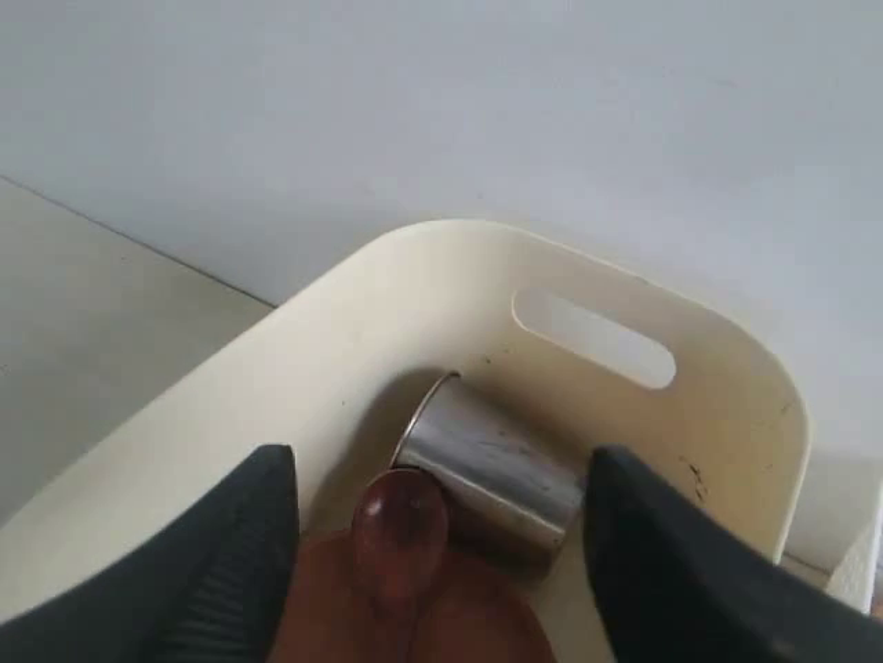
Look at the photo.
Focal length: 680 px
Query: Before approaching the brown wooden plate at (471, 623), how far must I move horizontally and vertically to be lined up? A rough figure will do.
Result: right: 0.01 metres / down: 0.15 metres
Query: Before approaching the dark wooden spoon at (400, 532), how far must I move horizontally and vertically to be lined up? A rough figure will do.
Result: left: 0.02 metres / down: 0.12 metres
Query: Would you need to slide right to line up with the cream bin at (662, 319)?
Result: yes
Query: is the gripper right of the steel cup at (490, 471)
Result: no
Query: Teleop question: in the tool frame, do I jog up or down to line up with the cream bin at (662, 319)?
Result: down
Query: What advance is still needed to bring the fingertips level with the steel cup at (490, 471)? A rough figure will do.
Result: around 0.15 metres
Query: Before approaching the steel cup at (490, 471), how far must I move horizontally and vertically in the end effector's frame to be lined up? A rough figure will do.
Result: right: 0.02 metres / down: 0.10 metres
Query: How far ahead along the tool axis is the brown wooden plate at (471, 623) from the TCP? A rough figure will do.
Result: around 0.12 metres
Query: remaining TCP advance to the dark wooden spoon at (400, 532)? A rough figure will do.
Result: around 0.14 metres
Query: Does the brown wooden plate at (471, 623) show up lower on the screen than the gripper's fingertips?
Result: yes
